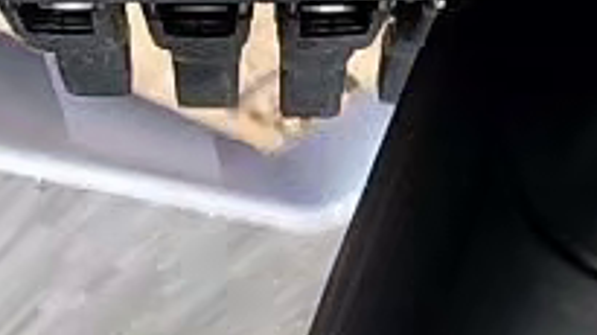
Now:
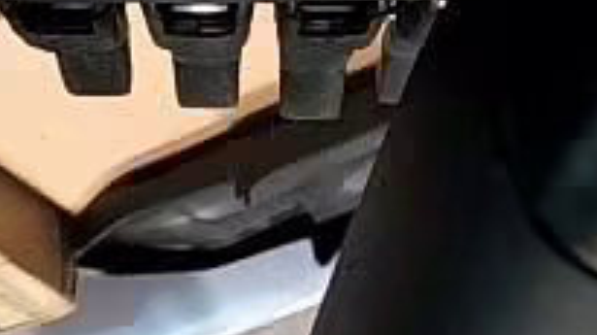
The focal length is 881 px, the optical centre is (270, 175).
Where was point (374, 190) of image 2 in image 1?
on the gripper
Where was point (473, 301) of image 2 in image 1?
on the gripper
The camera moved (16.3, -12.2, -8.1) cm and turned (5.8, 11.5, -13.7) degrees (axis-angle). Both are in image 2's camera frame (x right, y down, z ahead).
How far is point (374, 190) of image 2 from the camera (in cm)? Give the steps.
Match in image 1: it moves with the camera, so can't triangulate
Depth by eye ≈ 6.2 cm
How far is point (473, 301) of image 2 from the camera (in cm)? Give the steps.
Match in image 1: it moves with the camera, so can't triangulate
Depth by eye ≈ 5.3 cm
